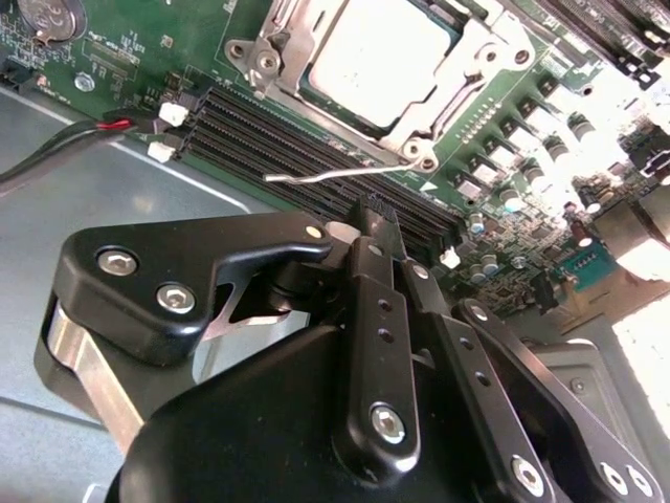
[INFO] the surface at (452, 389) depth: 81mm.
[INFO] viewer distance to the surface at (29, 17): 154mm.
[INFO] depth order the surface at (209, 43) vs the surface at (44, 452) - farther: The surface at (209, 43).
